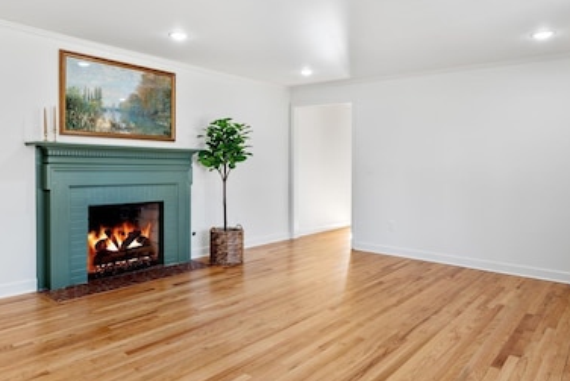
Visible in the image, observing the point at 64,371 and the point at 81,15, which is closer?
the point at 64,371

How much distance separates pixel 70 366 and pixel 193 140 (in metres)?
3.34

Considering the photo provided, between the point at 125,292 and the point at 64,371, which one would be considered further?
the point at 125,292

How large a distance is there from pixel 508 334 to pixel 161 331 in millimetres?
2473

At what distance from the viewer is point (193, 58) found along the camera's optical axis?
16.3 feet

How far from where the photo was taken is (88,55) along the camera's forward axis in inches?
171

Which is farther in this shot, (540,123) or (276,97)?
(276,97)

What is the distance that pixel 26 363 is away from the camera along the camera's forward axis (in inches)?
105

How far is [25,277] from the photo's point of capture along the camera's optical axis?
13.1 ft

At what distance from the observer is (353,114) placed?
6.40 metres

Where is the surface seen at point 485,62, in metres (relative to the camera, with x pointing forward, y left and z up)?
(5.24, -2.28, 1.47)

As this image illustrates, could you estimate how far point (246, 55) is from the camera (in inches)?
191

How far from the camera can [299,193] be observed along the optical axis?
7.24 metres

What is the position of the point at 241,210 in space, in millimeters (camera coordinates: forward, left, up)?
(6250, 614, -259)

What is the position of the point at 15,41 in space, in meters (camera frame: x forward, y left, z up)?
(3.76, 2.40, 1.32)

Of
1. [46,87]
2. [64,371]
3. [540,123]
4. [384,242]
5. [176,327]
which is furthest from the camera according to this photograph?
[384,242]

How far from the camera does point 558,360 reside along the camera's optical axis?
301 cm

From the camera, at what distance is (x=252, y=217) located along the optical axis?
643 cm

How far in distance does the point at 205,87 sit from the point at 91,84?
1564 millimetres

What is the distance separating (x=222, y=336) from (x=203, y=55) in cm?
302

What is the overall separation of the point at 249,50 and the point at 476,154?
2.93 meters

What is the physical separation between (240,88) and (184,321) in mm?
3566

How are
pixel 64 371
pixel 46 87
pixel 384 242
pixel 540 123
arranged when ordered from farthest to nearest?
pixel 384 242 → pixel 540 123 → pixel 46 87 → pixel 64 371
